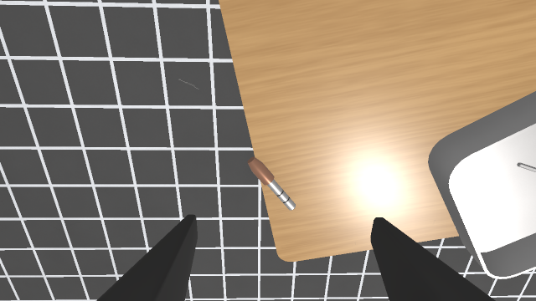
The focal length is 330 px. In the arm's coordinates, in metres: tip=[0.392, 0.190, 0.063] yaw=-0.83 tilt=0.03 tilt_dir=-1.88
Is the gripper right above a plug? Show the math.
Plug: at (270, 181)
Going straight down, the gripper lands at: (274, 129)
Gap right in the picture ≈ -0.002 m
Gap up in the picture ≈ -0.035 m
Picture right, in the arm's axes = (cos(yaw), sin(yaw)) = (cos(-0.83), sin(-0.83)) = (0.675, -0.738)
Picture up, in the arm's axes = (-sin(yaw), cos(yaw)) = (0.738, 0.675)
Move = gap right * picture right + gap up * picture up = -0.002 * (0.675, -0.738) + (-0.035) * (0.738, 0.675) = (-0.027, -0.022) m
New position = tip + move = (0.392, 0.190) + (-0.027, -0.022) = (0.365, 0.168) m
Distance to move = sqrt((-0.027)^2 + (-0.022)^2) = 0.035 m
Lined up (within 0.02 m)? 0.035 >= 0.02, so no
